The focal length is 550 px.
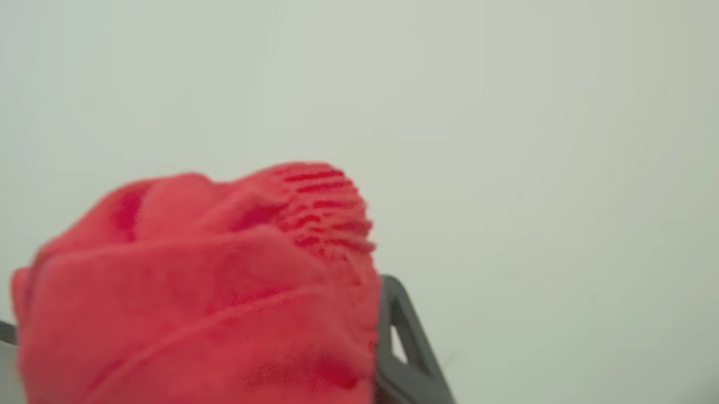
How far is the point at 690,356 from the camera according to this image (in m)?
0.494

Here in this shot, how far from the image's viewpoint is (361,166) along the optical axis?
544 mm

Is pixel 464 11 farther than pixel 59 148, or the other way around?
pixel 59 148

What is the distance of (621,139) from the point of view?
18.15 inches

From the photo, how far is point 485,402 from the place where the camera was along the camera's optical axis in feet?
1.908

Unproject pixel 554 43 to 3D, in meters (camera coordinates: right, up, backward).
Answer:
(0.152, 0.122, -0.456)

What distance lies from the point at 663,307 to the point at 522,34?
0.867ft

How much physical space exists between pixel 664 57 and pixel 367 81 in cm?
23.3

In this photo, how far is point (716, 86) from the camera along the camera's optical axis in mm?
428

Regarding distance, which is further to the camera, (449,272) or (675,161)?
(449,272)

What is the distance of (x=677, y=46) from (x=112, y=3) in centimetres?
51.4

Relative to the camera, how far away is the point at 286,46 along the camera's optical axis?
533 millimetres

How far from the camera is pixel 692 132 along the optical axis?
17.43 inches

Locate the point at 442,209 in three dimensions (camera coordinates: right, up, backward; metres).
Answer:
(0.079, -0.008, -0.531)

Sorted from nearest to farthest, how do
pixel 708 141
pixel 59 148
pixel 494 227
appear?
pixel 708 141, pixel 494 227, pixel 59 148

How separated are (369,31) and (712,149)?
0.289m

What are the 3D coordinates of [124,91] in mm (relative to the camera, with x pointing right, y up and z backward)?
(-256, 121, -611)

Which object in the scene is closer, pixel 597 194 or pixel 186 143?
pixel 597 194

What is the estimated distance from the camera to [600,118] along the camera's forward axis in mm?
462

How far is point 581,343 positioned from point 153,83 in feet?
1.662

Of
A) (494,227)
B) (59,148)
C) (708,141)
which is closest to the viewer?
(708,141)

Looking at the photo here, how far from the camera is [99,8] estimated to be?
586 millimetres

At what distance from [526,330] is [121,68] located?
19.82 inches
